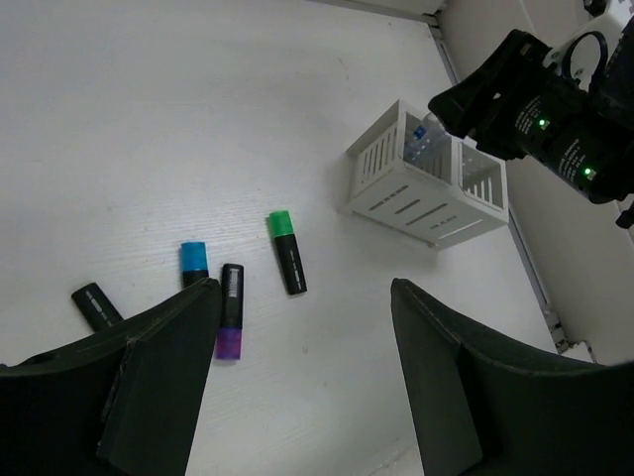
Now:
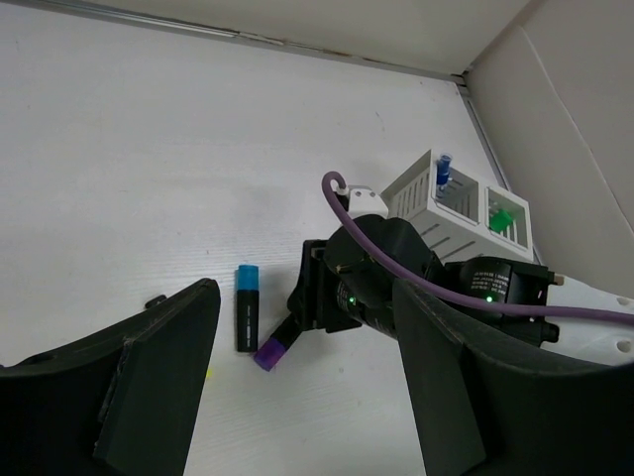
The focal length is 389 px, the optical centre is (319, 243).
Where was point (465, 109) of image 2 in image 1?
[437, 54]
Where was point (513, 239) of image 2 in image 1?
[488, 199]
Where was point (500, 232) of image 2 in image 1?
[474, 192]
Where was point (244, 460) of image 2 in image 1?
[200, 457]
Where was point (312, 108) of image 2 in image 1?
[265, 55]
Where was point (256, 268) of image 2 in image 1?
[202, 244]
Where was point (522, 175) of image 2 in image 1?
hidden
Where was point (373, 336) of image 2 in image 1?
[337, 311]
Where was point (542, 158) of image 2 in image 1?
hidden
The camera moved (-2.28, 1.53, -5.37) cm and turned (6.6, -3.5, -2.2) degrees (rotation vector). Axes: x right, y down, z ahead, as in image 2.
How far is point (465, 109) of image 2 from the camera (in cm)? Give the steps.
Same point in image 1: (437, 54)
Lens distortion: small
With the camera's turn undone = (437, 54) rotated by (-6.6, 3.5, 2.2) degrees = (463, 108)
Disparity in x = 463 - 465 = -2 px, too small to triangulate
Estimated depth ~ 84.5 cm
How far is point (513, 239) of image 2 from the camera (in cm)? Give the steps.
Same point in image 1: (488, 199)
Lens distortion: small
With the camera's turn undone = (488, 199) rotated by (-6.6, 3.5, 2.2) degrees = (517, 250)
Disparity in y = 250 - 239 = 11 px
Pixels from centre = 250 - 243 = 7 px
Depth = (focal length * move down - pixels from centre * move ahead) / disparity = (389 * 1.53 - 7 * (-5.37)) / 11 = (595.17 - (-37.59)) / 11 = 632.76 / 11 = 57.5 cm
